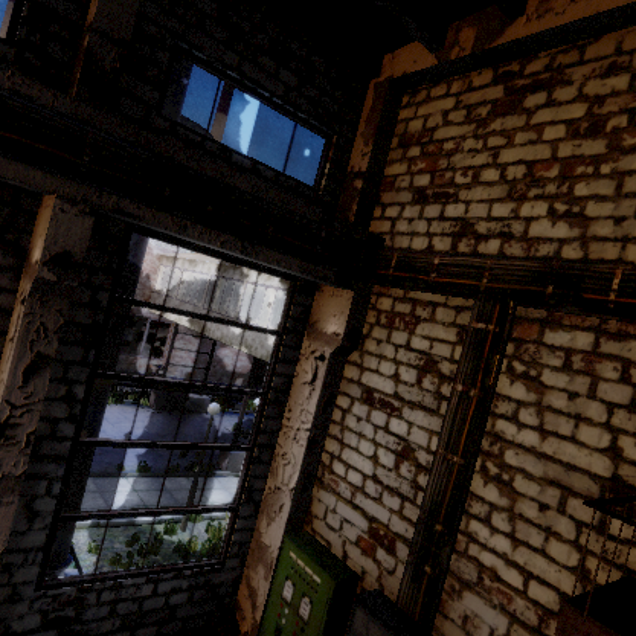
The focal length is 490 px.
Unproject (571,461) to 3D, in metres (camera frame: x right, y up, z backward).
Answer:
(2.75, -1.56, -5.12)

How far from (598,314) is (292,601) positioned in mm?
5932

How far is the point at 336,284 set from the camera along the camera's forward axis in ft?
25.1

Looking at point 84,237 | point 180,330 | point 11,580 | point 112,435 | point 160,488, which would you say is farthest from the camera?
point 180,330

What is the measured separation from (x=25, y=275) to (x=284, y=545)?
534 centimetres

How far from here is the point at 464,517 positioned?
5.97 meters

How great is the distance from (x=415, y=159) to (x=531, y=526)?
5662 millimetres

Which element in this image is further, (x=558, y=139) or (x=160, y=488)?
(x=160, y=488)

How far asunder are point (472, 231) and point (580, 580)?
441cm

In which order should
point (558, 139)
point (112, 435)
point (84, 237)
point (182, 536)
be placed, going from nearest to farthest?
1. point (84, 237)
2. point (558, 139)
3. point (182, 536)
4. point (112, 435)

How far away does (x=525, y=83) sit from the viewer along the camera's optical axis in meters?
6.60

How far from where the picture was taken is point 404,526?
665cm

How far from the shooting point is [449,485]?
614 centimetres

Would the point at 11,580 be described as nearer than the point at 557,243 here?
No

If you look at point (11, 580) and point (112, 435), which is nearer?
point (11, 580)

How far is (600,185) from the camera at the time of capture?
551 cm

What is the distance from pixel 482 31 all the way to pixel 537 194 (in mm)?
2621

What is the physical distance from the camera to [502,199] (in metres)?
6.50

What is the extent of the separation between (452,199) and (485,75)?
73.9 inches

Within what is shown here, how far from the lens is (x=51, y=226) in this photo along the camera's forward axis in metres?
5.30

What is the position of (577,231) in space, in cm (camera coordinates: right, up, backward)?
(305, 101, -560)

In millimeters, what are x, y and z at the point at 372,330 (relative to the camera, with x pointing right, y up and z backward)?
(915, -208, -7934)

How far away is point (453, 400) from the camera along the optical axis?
20.8 feet
